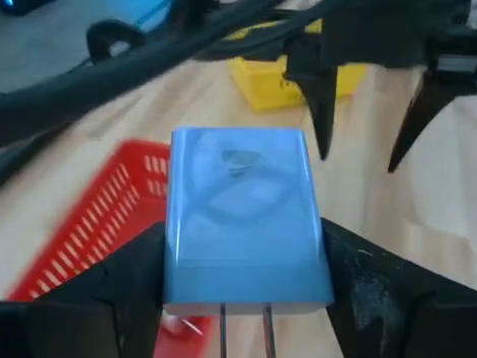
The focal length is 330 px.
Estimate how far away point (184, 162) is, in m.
0.10
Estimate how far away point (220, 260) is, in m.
0.09
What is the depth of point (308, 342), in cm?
21.0
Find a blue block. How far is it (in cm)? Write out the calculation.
Location: (241, 216)
Edges: (248, 128), (248, 312)
Apparent span = 312 - 128 = 184 px
Real span ≈ 5.6 cm
Distance from the camera = focal length * real span / apparent span = 330 * 5.6 / 184 = 10.0 cm
